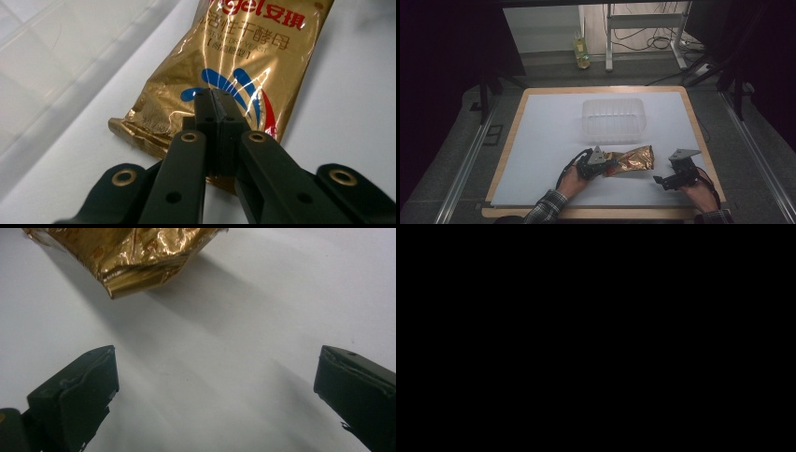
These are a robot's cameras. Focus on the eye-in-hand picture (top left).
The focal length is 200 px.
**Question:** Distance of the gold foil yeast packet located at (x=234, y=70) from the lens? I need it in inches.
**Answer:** around 4 in

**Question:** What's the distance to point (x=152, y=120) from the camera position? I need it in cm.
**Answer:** around 10 cm

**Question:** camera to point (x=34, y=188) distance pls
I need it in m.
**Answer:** around 0.11 m

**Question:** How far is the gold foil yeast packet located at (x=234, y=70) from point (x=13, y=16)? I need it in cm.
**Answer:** around 23 cm

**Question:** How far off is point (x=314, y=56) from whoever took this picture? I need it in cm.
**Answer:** around 16 cm

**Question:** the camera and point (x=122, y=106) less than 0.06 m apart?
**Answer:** no

